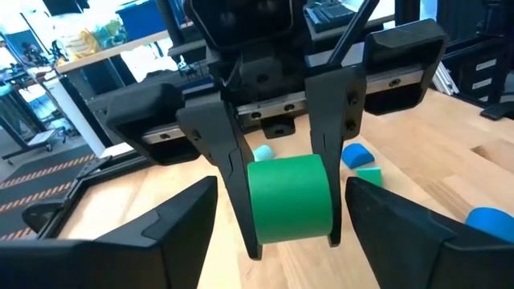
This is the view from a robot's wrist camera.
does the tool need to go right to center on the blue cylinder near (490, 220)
yes
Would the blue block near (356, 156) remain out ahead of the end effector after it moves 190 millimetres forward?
yes
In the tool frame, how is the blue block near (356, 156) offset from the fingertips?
right by 126 millimetres; down by 82 millimetres; forward by 243 millimetres
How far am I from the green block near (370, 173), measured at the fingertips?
253 millimetres
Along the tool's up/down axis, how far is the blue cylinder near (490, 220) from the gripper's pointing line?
down by 88 millimetres
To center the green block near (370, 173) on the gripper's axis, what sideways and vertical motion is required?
right by 129 millimetres; down by 87 millimetres
